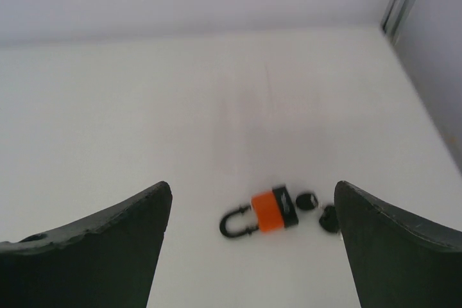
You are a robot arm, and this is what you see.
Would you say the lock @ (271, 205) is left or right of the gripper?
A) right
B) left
A) right
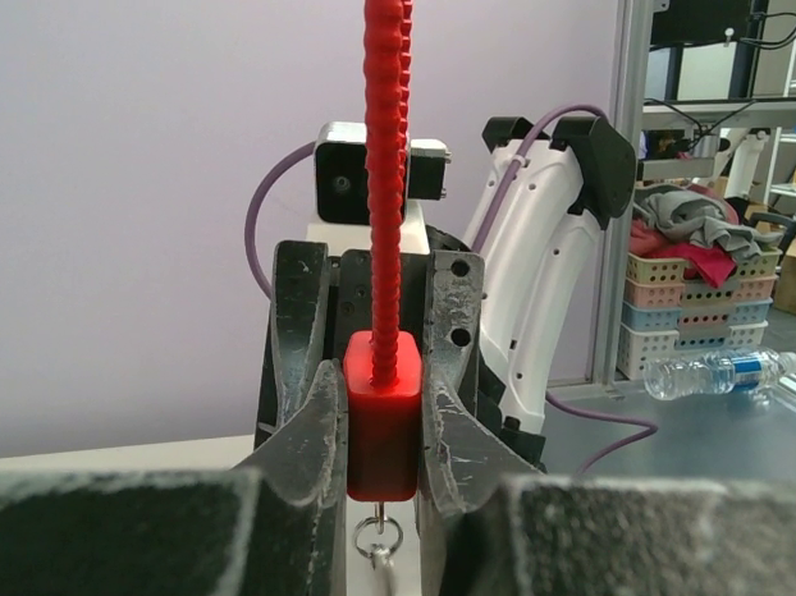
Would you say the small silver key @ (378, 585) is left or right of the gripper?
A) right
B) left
B) left
